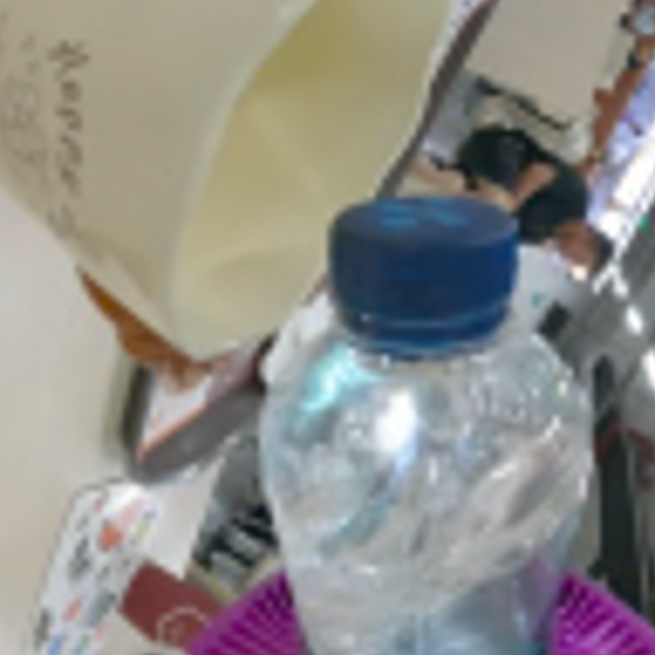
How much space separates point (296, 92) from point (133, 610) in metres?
0.465

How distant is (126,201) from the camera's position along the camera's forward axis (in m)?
0.080

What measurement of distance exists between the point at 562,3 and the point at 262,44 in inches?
24.92

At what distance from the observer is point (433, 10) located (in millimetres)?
112

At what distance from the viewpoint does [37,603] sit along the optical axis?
0.312 meters

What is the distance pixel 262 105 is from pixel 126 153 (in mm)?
83

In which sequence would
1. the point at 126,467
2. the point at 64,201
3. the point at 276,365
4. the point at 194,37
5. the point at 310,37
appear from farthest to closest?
the point at 276,365 → the point at 126,467 → the point at 310,37 → the point at 64,201 → the point at 194,37

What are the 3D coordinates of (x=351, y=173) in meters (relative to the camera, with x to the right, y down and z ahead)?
(0.005, -0.039, 0.150)

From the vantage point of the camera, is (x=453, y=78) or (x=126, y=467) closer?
(x=126, y=467)

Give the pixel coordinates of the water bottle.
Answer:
[419, 535]

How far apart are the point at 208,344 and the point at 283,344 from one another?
1.157 feet

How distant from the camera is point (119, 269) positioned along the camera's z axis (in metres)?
0.091

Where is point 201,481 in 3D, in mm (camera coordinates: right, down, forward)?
(-117, 136, 519)

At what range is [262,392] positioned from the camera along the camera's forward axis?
1.572ft

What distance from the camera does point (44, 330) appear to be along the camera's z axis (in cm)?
22.0

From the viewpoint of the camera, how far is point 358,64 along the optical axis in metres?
0.135

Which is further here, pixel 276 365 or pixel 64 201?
pixel 276 365

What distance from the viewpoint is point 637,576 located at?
171.29 inches
